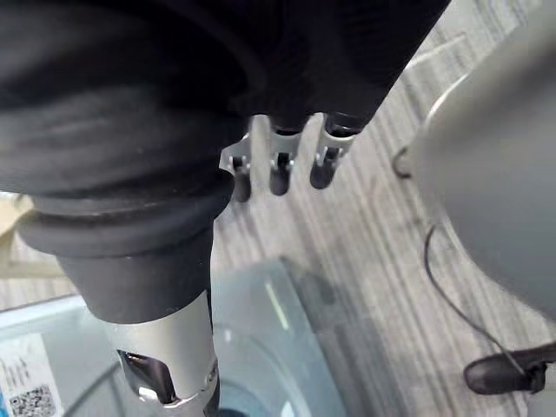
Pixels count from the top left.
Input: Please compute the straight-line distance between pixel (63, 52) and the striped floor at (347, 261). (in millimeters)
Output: Around 601 mm.
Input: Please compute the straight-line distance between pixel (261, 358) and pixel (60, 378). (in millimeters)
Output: Around 256 mm.
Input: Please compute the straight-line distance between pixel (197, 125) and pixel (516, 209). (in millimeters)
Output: Around 115 mm.
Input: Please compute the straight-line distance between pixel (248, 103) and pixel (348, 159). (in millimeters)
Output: Around 540 mm.
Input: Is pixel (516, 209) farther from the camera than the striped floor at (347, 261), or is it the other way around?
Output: The striped floor at (347, 261).
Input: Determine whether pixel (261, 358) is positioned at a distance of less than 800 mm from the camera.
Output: Yes.
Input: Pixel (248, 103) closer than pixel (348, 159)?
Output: Yes.
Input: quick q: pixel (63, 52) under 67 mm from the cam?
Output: Yes.
